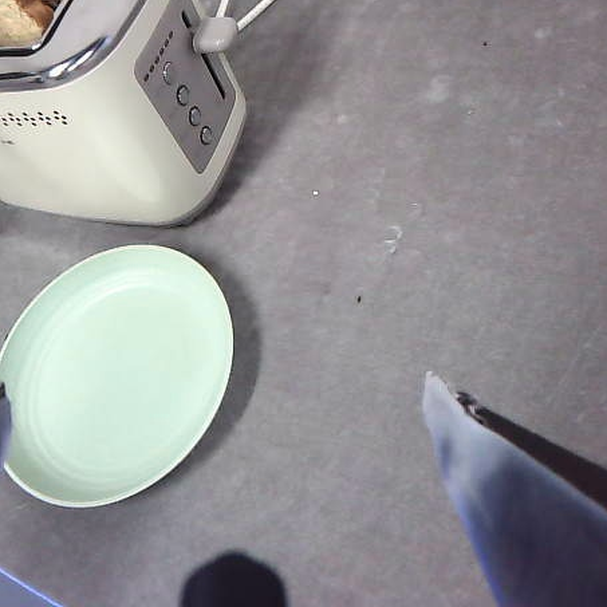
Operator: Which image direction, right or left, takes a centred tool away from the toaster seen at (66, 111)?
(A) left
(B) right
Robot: (B) right
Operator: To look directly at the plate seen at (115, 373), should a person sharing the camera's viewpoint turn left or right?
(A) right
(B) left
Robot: (B) left
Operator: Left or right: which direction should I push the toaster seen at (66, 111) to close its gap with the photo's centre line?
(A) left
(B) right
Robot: (B) right
